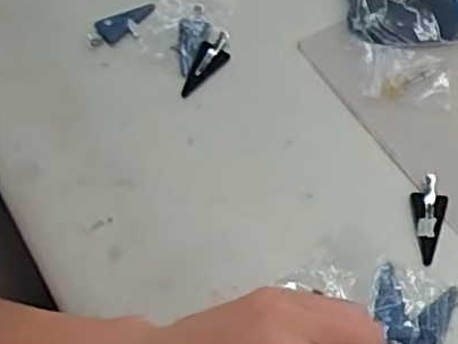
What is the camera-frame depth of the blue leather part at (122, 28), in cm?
54.7
